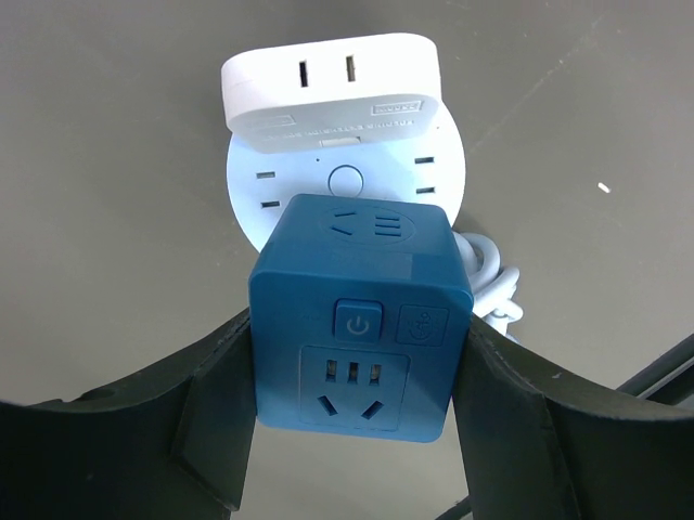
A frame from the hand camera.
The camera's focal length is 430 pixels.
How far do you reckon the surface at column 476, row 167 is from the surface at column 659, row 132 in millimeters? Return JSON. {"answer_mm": 90}
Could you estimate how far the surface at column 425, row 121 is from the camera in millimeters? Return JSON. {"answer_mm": 139}
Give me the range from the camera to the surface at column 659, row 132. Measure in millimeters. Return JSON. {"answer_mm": 203}
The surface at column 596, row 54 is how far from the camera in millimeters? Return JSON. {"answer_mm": 188}
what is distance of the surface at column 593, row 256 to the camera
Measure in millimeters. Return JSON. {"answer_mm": 229}
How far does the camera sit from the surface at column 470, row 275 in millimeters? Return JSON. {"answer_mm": 193}
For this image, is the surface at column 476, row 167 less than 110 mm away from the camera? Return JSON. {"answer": false}
